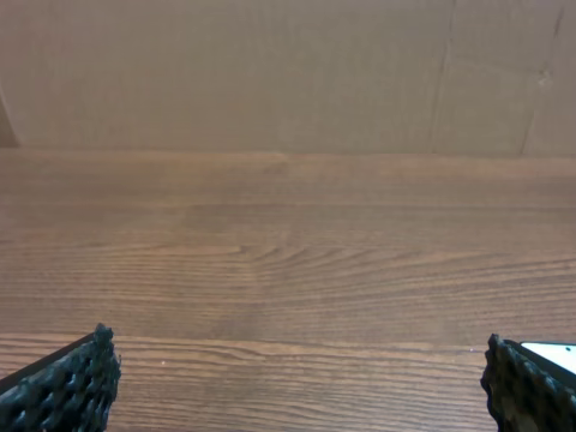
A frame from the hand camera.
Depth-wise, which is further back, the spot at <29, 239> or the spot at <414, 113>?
spot at <414, 113>

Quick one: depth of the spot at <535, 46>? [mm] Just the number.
519

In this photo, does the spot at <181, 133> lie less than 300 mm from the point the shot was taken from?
No

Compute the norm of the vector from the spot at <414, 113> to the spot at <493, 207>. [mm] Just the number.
193

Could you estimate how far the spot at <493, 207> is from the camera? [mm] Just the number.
464

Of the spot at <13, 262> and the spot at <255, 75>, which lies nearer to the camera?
spot at <13, 262>

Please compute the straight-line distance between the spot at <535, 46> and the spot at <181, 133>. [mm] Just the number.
530

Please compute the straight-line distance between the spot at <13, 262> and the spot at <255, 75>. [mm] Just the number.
379

